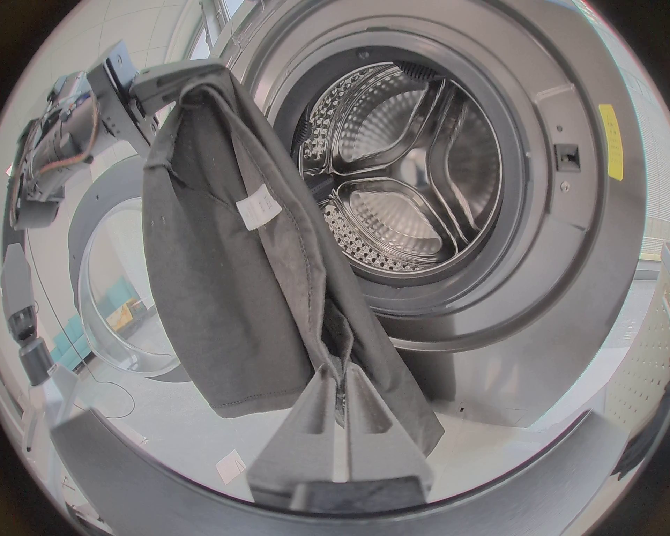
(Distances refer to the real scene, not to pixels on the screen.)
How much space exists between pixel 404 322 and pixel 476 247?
5.27 inches

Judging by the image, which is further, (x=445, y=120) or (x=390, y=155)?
(x=390, y=155)

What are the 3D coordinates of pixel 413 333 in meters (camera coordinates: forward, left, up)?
(0.232, -0.107, -0.092)

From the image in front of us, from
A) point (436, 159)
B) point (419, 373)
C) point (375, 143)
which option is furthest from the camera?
point (375, 143)

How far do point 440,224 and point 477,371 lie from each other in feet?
1.108

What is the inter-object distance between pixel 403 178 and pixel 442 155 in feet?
0.348

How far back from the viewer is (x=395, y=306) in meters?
0.229

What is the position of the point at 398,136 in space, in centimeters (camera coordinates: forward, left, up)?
(34.8, -14.3, 30.2)

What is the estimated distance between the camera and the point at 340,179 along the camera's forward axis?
507 millimetres

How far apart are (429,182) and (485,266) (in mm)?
307

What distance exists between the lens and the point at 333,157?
481mm

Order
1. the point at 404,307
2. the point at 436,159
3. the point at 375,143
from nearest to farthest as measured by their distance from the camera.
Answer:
the point at 404,307 < the point at 436,159 < the point at 375,143

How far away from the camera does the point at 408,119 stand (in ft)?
1.043

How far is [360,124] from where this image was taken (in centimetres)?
39.6

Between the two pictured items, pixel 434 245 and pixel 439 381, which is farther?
pixel 434 245

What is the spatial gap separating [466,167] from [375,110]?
0.257 meters

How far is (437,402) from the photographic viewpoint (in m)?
0.279

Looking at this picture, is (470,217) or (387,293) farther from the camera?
(470,217)

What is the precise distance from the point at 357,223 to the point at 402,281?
313mm

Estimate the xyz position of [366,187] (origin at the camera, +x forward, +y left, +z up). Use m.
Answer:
(0.476, -0.083, 0.223)

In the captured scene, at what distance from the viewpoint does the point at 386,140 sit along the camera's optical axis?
0.372m

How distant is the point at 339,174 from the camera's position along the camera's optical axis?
502mm

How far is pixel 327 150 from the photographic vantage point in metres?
0.464
